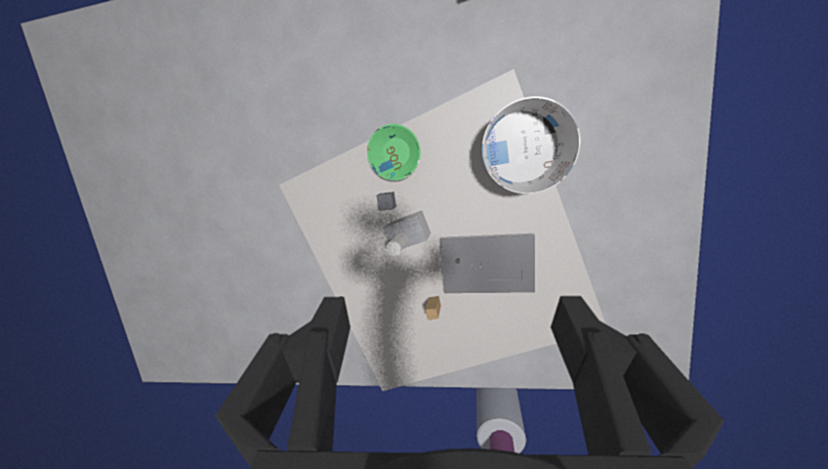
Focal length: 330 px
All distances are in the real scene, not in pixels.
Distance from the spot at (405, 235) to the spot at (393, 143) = 154 millimeters
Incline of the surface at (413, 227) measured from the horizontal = 0 deg
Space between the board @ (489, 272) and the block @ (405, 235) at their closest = 19 millimeters
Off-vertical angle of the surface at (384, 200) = 90 deg
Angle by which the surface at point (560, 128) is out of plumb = 10 deg
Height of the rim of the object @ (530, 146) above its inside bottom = 79 millimeters
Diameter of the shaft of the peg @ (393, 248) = 22 millimeters
